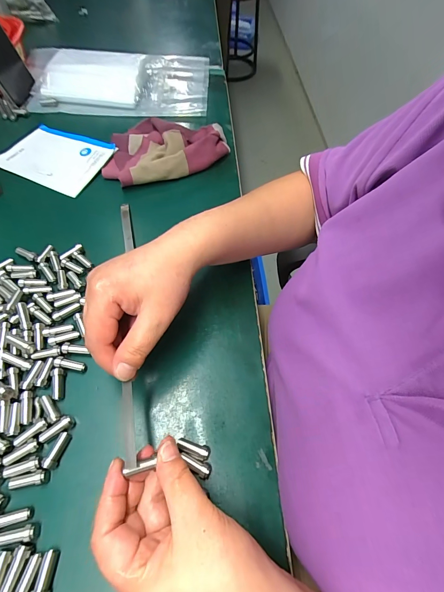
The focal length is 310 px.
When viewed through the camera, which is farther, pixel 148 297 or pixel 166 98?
pixel 166 98

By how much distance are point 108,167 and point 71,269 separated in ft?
0.572

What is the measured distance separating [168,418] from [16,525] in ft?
0.410

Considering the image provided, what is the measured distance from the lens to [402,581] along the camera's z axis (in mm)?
150

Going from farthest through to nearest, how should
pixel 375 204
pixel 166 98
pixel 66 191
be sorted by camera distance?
pixel 166 98
pixel 66 191
pixel 375 204

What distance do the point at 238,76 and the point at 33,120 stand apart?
2.042m

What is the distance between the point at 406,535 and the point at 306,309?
143mm

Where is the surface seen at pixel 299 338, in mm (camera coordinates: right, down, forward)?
(61, 33, 241)

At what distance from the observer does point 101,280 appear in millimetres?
221

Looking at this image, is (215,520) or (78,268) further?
(78,268)

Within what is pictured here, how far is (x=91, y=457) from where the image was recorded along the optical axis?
0.253 m

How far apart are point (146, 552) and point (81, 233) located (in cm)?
39.4

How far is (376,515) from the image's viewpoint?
16.8cm

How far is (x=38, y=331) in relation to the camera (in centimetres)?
29.4

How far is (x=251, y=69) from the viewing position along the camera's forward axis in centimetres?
218.4

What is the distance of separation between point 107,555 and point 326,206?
0.318 m

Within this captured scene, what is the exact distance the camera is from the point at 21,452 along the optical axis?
243mm

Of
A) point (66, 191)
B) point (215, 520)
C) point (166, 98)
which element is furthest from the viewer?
point (166, 98)

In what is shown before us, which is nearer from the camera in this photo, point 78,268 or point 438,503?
point 438,503

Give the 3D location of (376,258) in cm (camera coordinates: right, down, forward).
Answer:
(10.5, -2.5, 20.8)

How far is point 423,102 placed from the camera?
0.218 m

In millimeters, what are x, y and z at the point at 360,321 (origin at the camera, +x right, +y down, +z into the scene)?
(92, 17, 205)

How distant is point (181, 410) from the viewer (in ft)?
0.886
